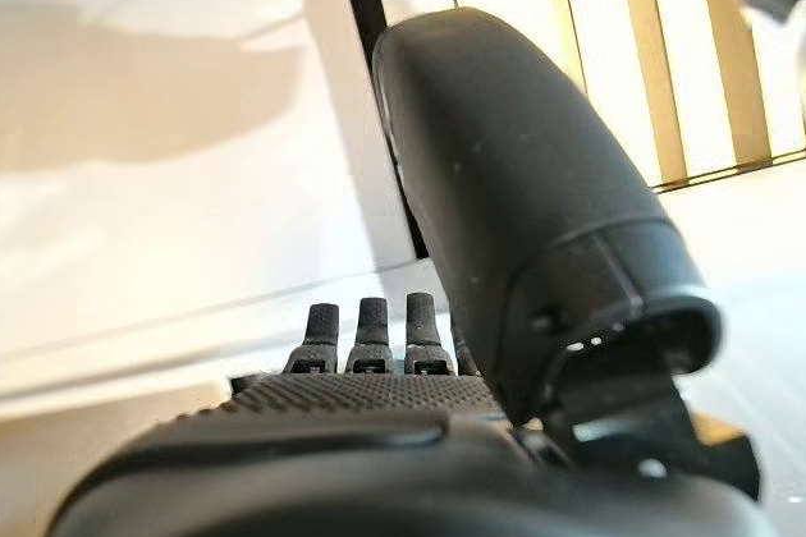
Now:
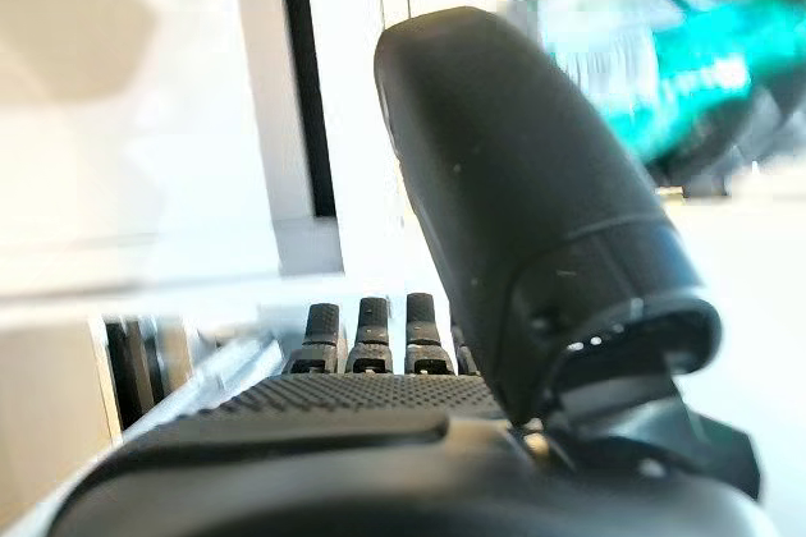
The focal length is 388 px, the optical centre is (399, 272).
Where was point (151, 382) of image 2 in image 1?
hidden
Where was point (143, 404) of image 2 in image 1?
hidden
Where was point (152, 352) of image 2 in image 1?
hidden
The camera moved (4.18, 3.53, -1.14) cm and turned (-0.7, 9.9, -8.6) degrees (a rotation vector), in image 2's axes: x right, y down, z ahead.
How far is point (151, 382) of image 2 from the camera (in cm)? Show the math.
Match in image 1: hidden, so can't triangulate
Estimated depth ≈ 41.7 cm
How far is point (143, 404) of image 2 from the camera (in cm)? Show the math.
Match in image 1: hidden, so can't triangulate
Estimated depth ≈ 41.7 cm
